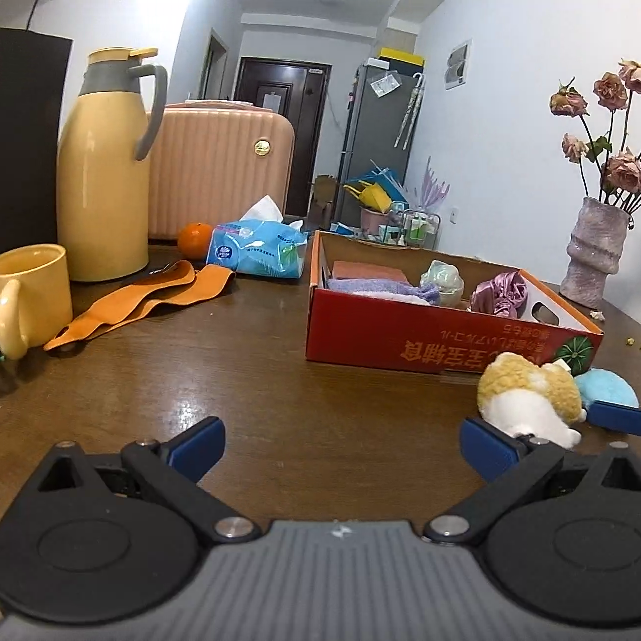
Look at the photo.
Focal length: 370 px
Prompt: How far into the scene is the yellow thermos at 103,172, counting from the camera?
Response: ~33.9 cm

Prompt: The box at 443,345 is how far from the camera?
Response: ~32.4 cm

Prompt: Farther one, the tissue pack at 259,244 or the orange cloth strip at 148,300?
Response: the tissue pack

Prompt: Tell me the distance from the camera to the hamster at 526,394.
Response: ~24.4 cm

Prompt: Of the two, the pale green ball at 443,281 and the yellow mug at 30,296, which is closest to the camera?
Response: the yellow mug

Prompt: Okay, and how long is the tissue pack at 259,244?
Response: ~12.7 cm

